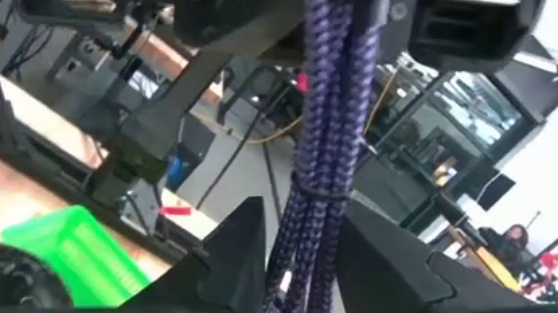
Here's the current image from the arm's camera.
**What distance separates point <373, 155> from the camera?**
That's 4.75 metres.

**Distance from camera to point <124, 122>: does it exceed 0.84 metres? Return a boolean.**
false

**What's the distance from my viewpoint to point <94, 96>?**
Around 2.36 metres.

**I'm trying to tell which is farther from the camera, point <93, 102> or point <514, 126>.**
My answer is point <514, 126>.

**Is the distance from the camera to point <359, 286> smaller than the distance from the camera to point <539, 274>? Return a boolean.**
true

